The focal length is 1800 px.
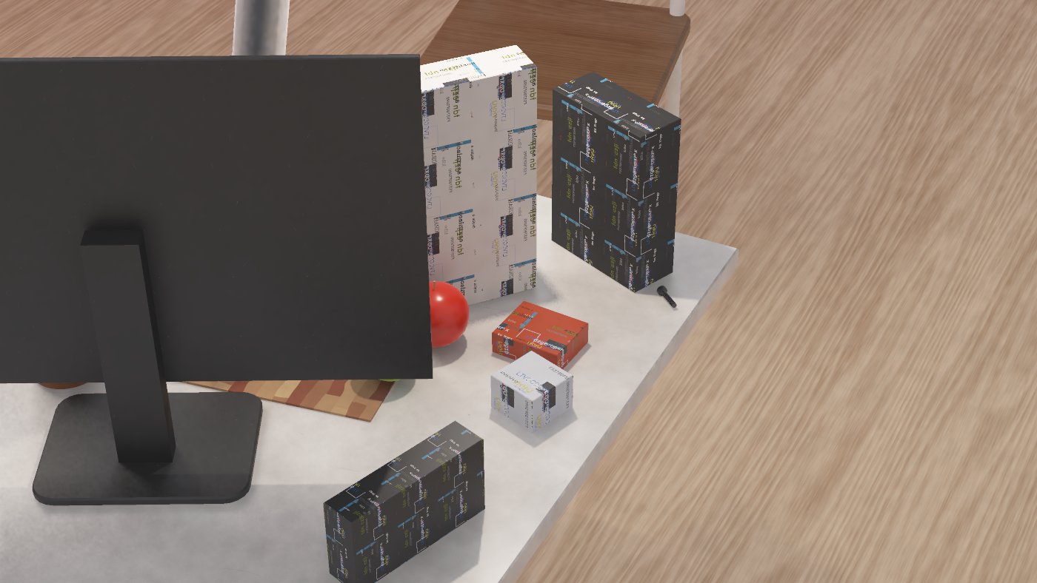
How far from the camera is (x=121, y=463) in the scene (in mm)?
1842

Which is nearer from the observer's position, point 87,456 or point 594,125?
point 87,456

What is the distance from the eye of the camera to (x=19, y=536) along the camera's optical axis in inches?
69.70

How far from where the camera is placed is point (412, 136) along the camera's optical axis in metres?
1.650

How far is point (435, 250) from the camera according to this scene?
2.008m

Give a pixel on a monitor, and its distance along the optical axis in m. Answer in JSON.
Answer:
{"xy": [204, 253], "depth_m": 1.724}

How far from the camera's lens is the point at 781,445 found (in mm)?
3049

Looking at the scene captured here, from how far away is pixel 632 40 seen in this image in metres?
3.257

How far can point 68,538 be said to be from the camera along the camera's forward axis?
176.8 centimetres

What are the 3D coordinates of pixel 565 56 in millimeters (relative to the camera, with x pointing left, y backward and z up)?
(-84, -3208, 419)

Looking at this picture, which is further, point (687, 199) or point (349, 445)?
point (687, 199)

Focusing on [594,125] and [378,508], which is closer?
[378,508]

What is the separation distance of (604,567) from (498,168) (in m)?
1.020

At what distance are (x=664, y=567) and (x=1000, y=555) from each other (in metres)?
0.531

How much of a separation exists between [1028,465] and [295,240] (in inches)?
67.13

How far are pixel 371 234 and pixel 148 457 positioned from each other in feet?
1.151

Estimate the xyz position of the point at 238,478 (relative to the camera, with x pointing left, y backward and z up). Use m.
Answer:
(0.283, -1.823, -0.189)

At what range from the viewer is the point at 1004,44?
420.7 centimetres
